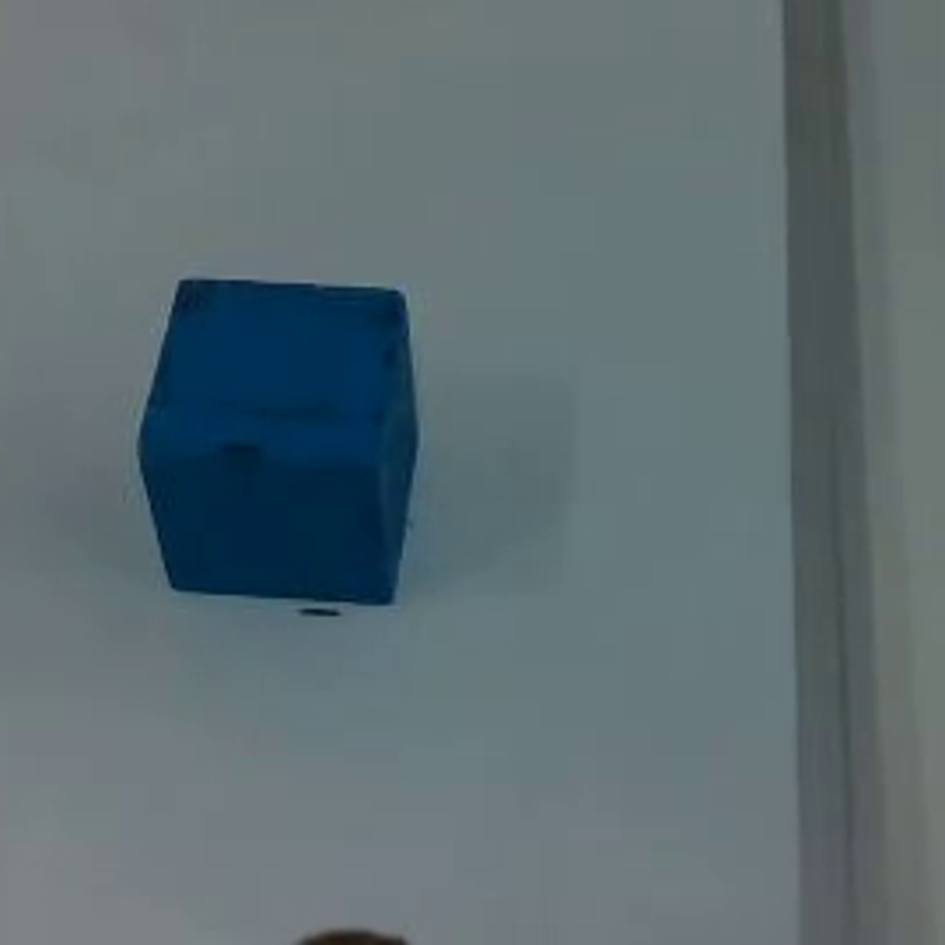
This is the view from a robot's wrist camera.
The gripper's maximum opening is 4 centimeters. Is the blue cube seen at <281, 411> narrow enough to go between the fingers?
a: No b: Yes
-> a
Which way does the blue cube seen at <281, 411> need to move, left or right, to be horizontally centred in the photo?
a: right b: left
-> a
